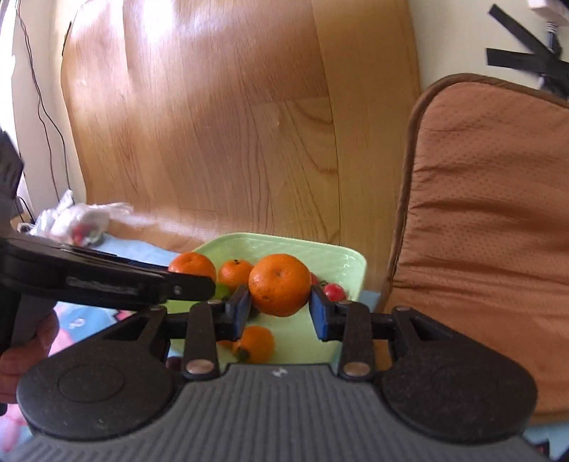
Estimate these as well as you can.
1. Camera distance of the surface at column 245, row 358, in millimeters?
167 mm
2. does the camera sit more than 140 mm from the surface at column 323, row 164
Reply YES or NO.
YES
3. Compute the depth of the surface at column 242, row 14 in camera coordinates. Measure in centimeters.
21.1 cm
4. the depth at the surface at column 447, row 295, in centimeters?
21.9 cm
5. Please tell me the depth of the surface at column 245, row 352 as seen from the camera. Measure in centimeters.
16.9 cm
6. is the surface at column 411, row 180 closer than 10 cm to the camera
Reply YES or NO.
NO
